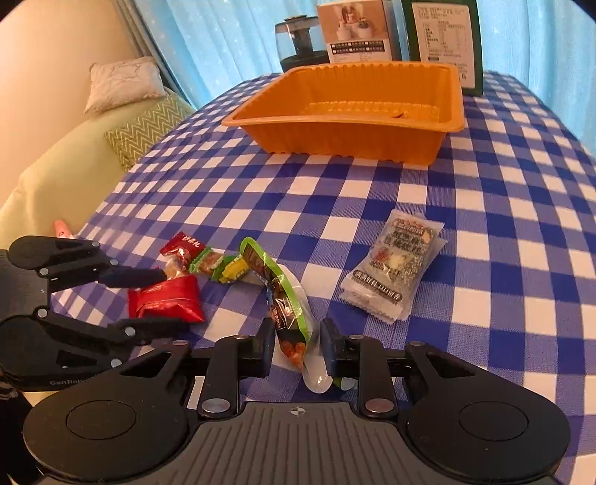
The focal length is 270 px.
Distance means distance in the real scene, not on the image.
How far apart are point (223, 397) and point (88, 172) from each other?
1.42 metres

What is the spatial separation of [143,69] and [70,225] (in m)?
0.88

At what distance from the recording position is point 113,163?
3.575 feet

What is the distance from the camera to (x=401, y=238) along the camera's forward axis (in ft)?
0.60

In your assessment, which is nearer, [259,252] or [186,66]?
[259,252]

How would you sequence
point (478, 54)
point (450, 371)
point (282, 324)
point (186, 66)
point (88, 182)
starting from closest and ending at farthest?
point (450, 371) < point (282, 324) < point (478, 54) < point (88, 182) < point (186, 66)

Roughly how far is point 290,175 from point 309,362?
22.6 cm

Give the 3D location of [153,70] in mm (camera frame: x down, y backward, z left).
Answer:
(-997, -1089, 762)

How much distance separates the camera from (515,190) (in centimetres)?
20.5

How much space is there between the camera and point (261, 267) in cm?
15.5

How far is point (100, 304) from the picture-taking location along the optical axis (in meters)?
0.26

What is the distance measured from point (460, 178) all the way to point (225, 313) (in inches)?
9.86

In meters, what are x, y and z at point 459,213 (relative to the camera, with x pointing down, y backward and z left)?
(-0.039, -0.209, -0.140)

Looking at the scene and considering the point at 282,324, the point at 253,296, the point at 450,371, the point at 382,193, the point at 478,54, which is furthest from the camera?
the point at 478,54

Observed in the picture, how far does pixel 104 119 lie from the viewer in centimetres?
100.1

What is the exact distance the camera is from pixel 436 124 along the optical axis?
0.20m

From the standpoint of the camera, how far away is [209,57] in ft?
3.33

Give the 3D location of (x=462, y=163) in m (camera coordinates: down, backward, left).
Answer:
(-0.101, -0.247, -0.177)

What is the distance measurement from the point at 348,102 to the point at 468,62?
0.740 feet

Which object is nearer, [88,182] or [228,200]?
[228,200]

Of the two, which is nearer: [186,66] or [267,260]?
[267,260]

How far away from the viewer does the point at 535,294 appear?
14.3 cm

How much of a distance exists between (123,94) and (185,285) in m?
1.39
